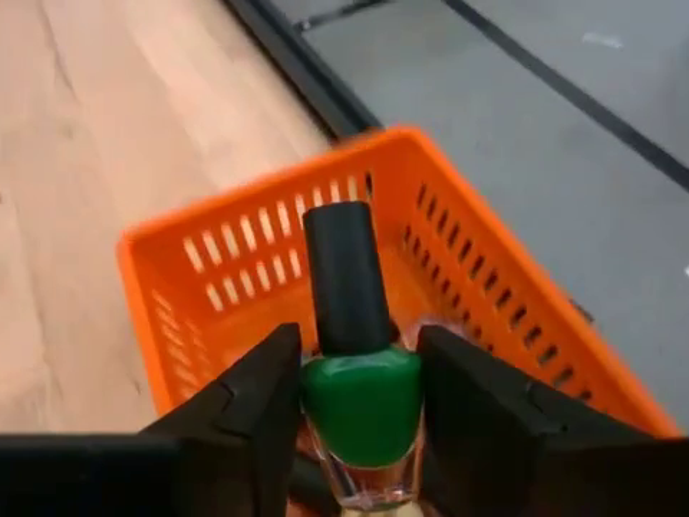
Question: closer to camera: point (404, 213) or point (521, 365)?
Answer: point (521, 365)

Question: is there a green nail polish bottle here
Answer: yes

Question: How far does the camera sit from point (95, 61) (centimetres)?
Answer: approximately 29.4 cm

